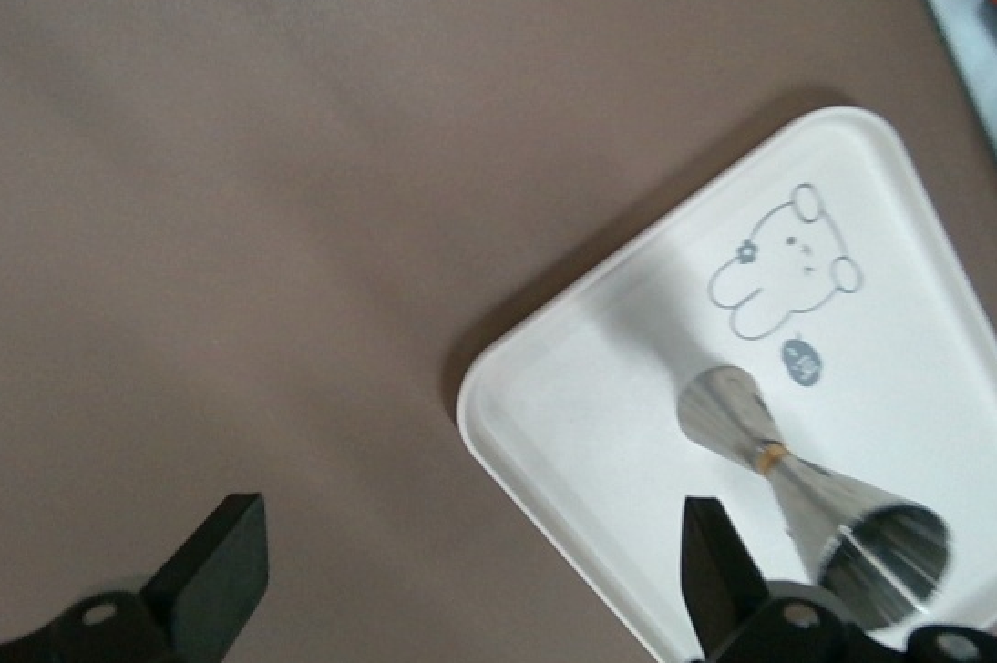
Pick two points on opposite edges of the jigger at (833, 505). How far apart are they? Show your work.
Physical size ≈ 12.4 cm
Opposite edges: (700, 372), (928, 600)
Size in pixels = √((928 - 700)² + (600 - 372)²) = 322 px
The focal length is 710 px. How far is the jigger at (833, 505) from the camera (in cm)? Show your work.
Distance = focal length · physical size / size in pixels = 710 · 12.4 / 322 = 27.3 cm
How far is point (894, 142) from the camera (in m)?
0.299
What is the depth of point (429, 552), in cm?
32.5
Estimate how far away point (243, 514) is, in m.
0.139
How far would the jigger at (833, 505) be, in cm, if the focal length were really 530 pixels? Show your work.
Distance = focal length · physical size / size in pixels = 530 · 12.4 / 322 = 20.4 cm
